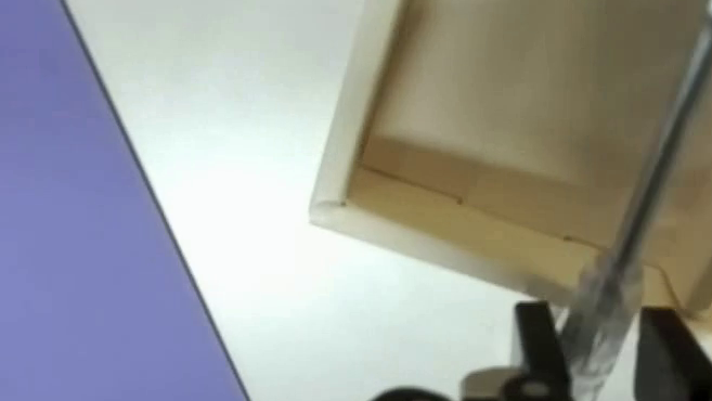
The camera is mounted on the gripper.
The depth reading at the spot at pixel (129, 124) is 0.202 m.
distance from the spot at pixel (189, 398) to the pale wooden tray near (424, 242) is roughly 0.087 m
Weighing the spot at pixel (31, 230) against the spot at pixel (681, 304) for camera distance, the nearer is the spot at pixel (681, 304).
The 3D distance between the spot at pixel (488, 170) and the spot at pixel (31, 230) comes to 0.117 m.
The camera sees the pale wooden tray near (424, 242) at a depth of 0.188 m.
